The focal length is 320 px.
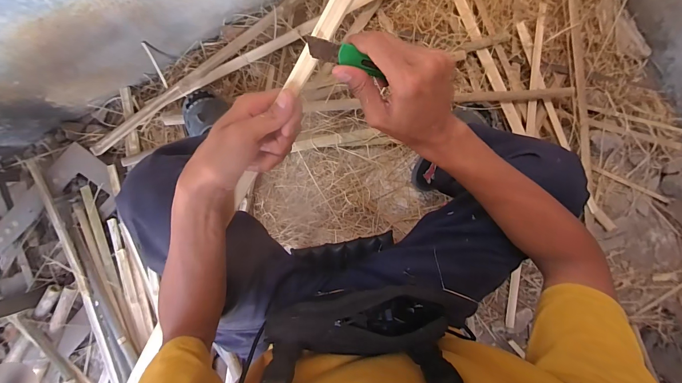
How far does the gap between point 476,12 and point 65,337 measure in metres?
1.473

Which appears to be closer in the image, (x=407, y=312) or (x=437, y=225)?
(x=407, y=312)

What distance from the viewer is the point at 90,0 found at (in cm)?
66.3

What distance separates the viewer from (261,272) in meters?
0.535

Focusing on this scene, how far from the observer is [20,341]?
0.923m

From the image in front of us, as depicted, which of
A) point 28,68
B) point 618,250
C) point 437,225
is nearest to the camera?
point 437,225

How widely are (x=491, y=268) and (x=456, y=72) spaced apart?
0.614 meters

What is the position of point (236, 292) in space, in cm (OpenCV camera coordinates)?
(-16.1, 15.5, 50.0)

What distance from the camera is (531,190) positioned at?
370 millimetres

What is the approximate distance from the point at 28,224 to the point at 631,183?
1739mm

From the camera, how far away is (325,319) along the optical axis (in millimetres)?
410

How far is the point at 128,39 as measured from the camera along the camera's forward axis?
818 mm

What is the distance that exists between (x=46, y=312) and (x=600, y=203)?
1.621 m

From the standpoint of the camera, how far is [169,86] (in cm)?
94.5

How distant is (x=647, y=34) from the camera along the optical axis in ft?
2.905

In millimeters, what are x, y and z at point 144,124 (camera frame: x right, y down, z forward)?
(-578, -196, 954)

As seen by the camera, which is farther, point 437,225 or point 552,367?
point 437,225

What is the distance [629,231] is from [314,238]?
912 millimetres

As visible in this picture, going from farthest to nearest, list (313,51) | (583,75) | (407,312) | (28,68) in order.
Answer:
(583,75), (28,68), (407,312), (313,51)

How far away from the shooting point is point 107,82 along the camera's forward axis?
921 mm

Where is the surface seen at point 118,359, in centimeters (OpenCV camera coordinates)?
(-63.1, 47.7, 92.0)

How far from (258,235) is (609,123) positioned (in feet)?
3.153

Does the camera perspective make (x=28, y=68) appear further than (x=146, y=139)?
No
